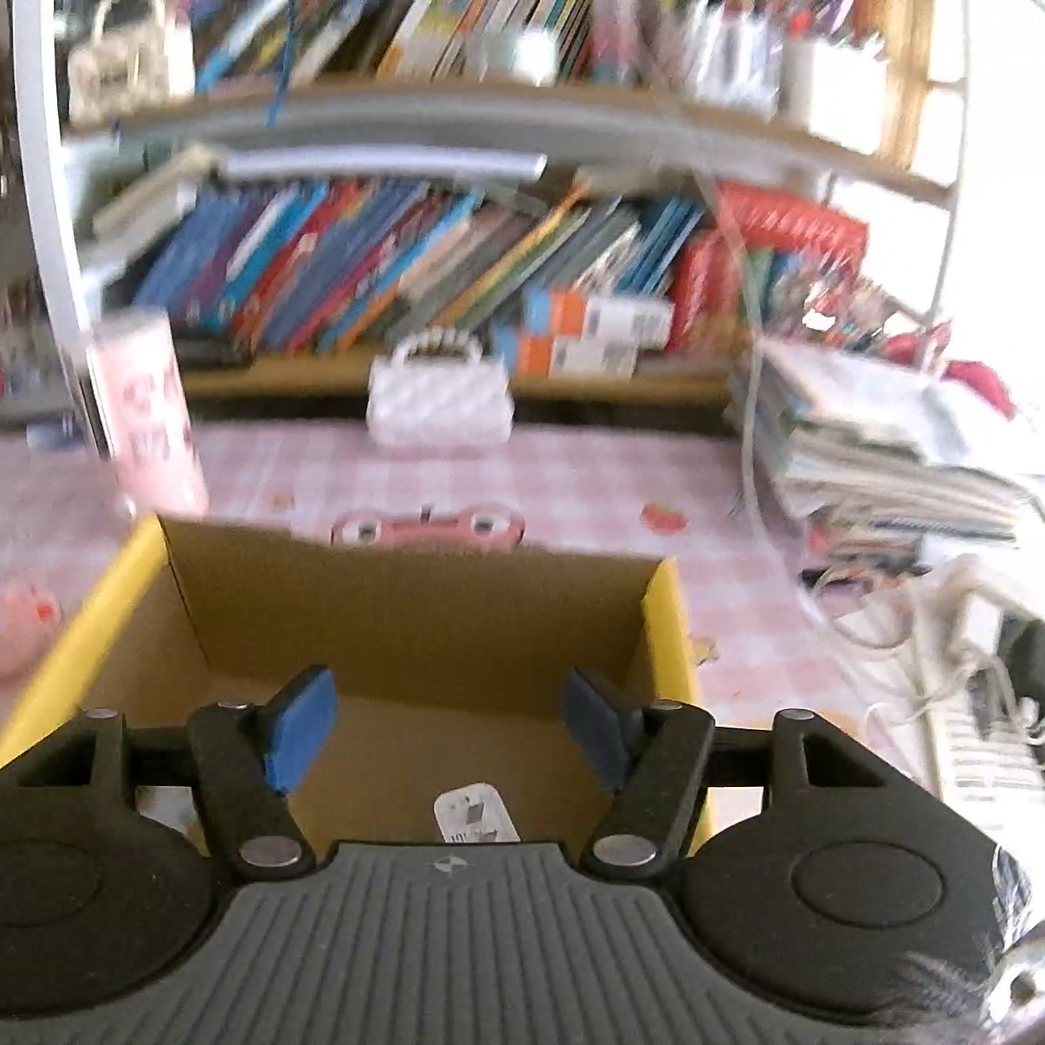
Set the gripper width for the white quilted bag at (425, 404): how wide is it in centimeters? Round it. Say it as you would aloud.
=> twelve centimetres
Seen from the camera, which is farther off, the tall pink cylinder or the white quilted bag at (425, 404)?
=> the white quilted bag
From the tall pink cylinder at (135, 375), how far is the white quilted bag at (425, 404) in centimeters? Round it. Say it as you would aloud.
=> twenty-four centimetres
